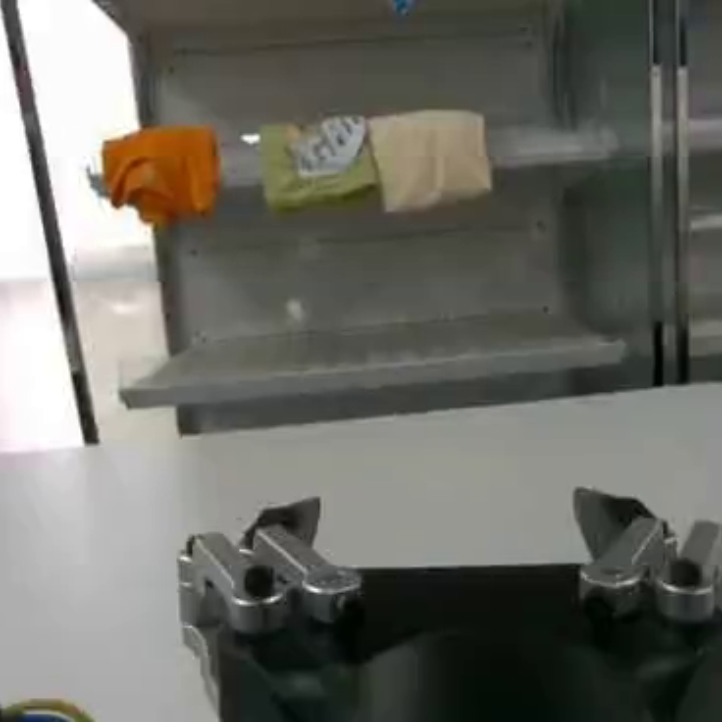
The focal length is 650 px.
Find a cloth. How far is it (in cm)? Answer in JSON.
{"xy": [430, 146], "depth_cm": 109.3}
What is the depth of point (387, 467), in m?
0.49
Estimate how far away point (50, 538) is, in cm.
41.5
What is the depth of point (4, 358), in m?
1.72
